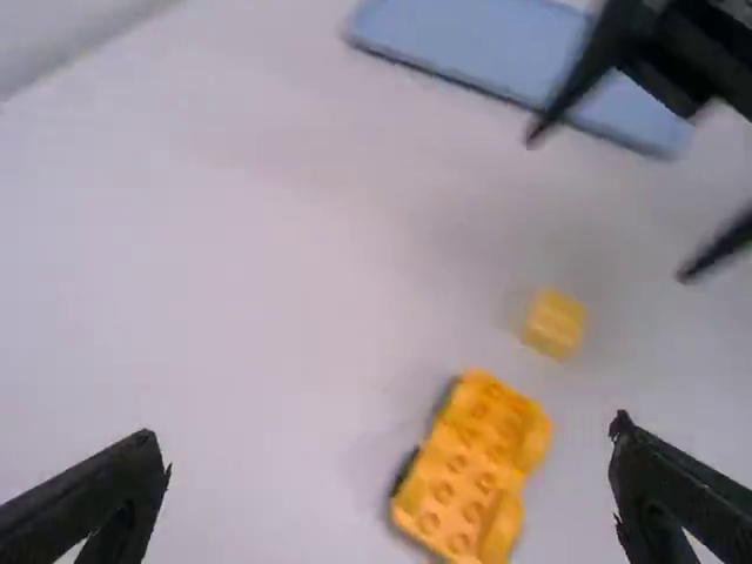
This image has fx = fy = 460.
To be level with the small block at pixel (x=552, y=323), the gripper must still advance 19.0 cm.
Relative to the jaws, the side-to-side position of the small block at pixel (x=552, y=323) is 10.9 cm to the right.
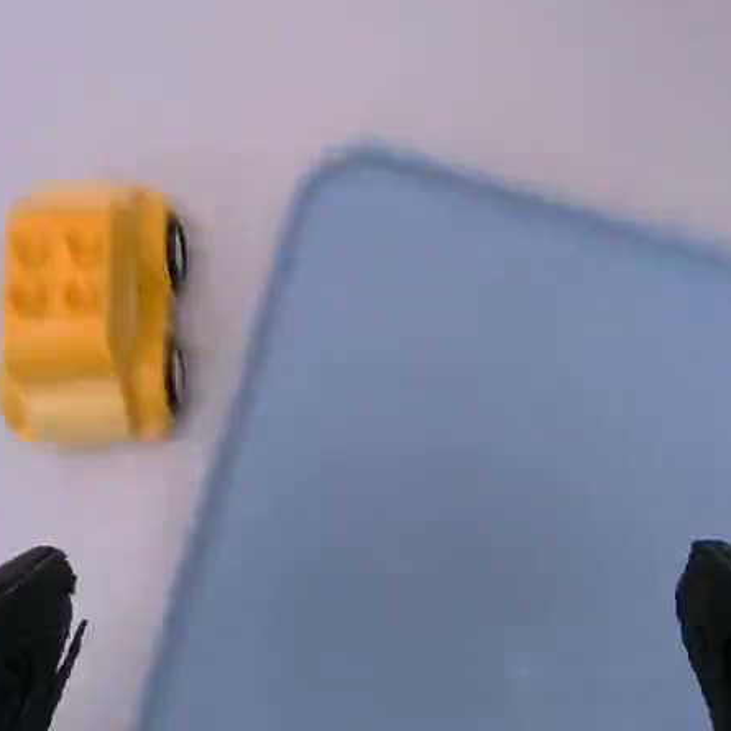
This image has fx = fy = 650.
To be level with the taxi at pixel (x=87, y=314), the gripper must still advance 12.0 cm.
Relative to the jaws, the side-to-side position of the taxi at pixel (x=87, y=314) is 9.4 cm to the left.
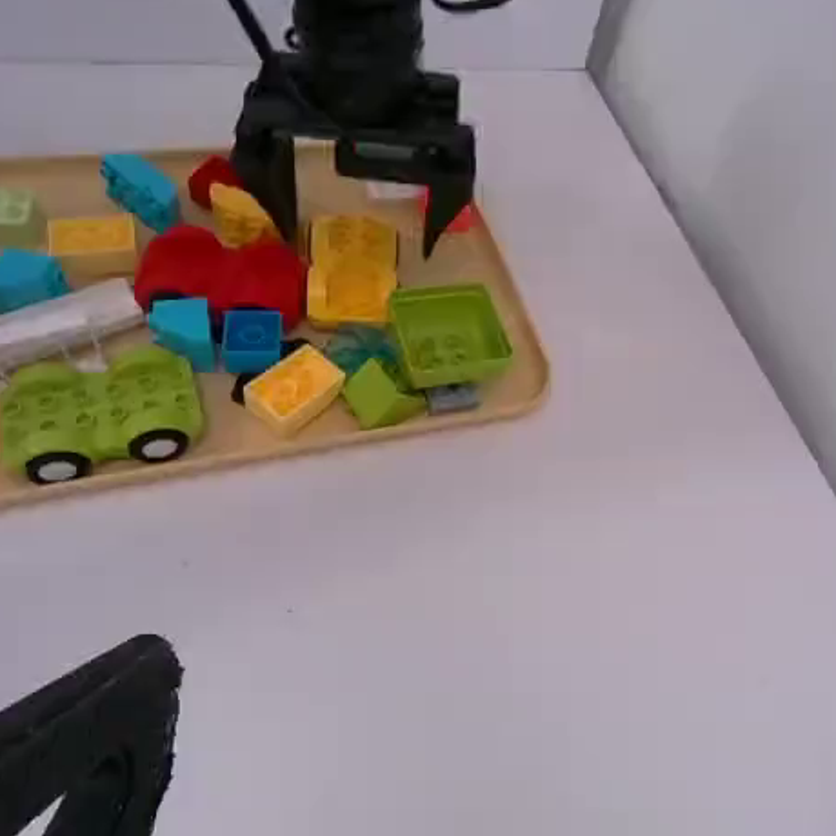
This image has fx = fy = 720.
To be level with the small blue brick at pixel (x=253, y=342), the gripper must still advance 32.1 cm.
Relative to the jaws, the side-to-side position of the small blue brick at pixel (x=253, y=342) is 15.5 cm to the left.
